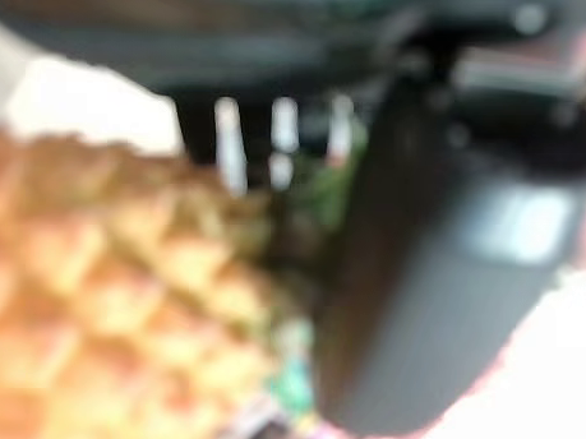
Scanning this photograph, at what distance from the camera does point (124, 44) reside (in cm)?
6.5

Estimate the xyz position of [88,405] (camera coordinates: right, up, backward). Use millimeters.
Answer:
(-37, -34, -70)

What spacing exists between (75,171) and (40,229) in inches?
0.60

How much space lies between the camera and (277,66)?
0.066 metres

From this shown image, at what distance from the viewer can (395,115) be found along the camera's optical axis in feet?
0.186

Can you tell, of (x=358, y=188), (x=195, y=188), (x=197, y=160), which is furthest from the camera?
(x=197, y=160)

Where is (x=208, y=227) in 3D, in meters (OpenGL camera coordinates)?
(-0.019, -0.002, -0.089)

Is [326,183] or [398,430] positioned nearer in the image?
[398,430]

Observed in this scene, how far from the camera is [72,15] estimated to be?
60 millimetres

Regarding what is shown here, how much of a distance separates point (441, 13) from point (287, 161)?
84 mm

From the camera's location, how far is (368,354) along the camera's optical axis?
0.070 meters

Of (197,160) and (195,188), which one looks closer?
(195,188)

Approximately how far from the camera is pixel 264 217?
0.341 ft

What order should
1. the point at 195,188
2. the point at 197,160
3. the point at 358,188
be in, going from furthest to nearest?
the point at 197,160
the point at 195,188
the point at 358,188

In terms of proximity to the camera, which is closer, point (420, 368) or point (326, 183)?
point (420, 368)

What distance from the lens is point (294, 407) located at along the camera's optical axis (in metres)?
0.092

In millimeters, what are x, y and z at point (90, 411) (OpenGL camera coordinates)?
(-37, -35, -70)

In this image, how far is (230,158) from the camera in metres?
0.133

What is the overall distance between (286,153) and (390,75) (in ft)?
0.237

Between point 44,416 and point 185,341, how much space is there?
0.026m

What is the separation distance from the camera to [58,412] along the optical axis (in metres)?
0.068

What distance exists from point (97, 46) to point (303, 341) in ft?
0.234
